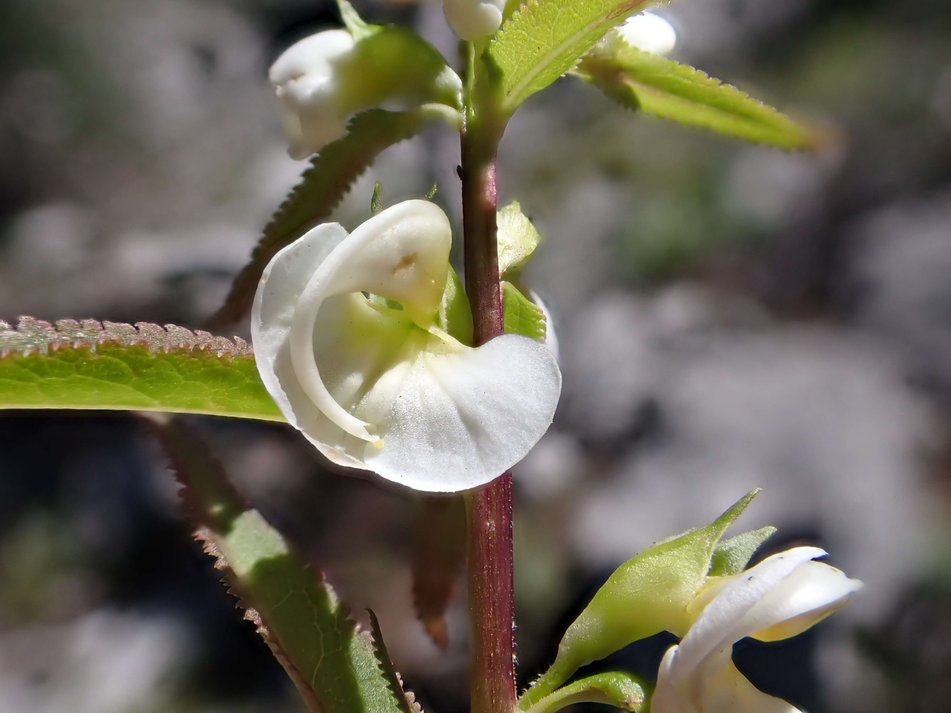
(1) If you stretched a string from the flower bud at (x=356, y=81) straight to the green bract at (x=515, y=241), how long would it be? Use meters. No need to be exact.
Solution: It comes to 0.01 m.
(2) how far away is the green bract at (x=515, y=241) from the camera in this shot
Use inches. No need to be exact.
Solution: The green bract at (x=515, y=241) sits about 2 in away.
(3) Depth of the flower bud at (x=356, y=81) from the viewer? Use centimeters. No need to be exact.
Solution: Roughly 5 cm.
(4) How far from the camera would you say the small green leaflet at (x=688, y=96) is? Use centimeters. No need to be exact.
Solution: I'd estimate 6 cm.
